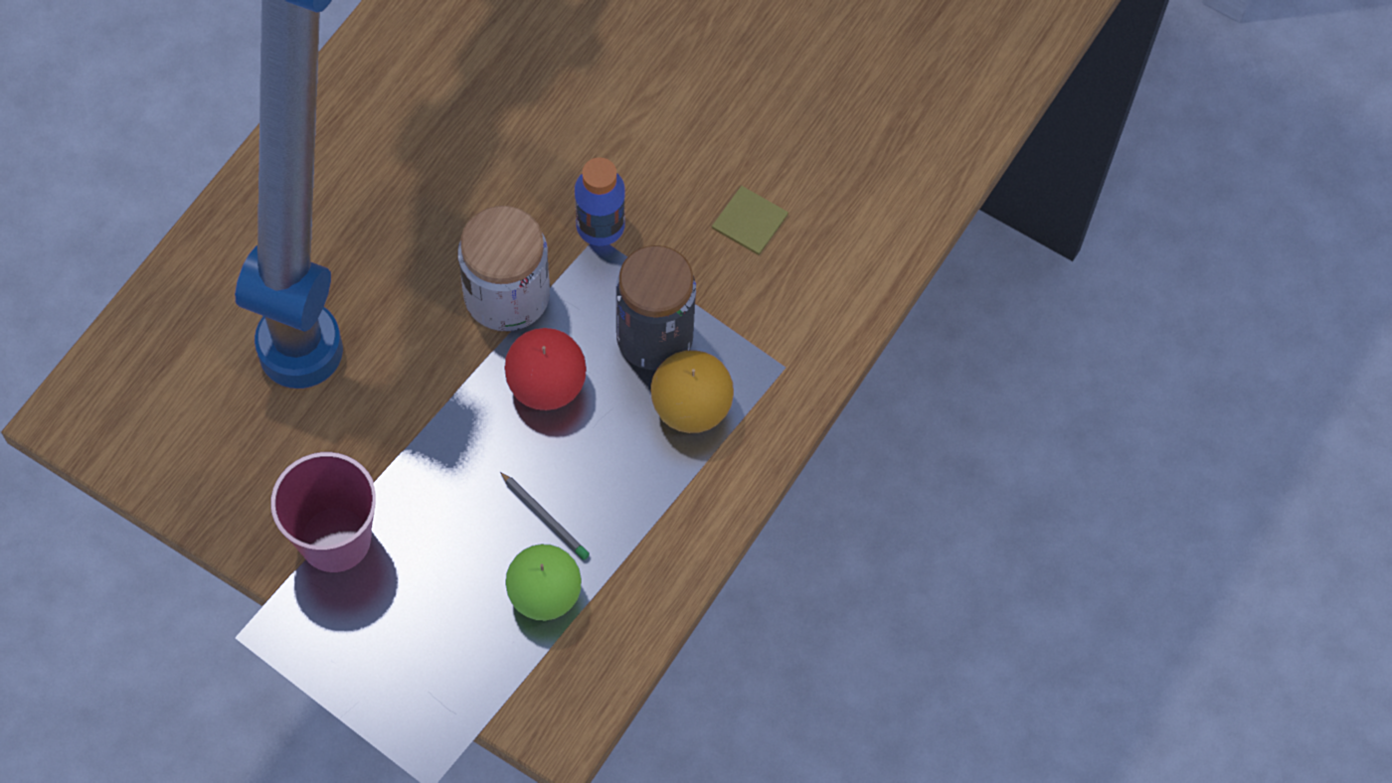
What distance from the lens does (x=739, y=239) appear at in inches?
88.31

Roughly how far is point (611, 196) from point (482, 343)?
6.88 inches

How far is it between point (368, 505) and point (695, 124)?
493 millimetres

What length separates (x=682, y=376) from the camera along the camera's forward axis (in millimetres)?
2117

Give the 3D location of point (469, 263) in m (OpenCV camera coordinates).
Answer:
(-0.193, -0.109, 2.115)

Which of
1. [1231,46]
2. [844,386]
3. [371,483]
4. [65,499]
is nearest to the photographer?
[371,483]

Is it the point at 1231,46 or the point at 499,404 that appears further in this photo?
the point at 1231,46

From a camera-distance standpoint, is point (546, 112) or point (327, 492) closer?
point (327, 492)

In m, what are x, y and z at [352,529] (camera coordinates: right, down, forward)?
(-0.294, 0.118, 2.117)

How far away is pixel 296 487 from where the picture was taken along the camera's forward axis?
6.796 feet

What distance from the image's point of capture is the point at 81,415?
2.159m

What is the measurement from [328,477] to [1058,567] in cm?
117.8

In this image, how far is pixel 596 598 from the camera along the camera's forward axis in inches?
82.72

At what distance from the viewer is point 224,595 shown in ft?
9.648

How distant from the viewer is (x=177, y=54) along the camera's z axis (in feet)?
10.670

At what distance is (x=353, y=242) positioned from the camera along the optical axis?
223.7 centimetres

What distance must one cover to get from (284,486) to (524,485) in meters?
0.212

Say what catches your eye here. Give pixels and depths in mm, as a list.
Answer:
- jar (654, 306): 2085 mm
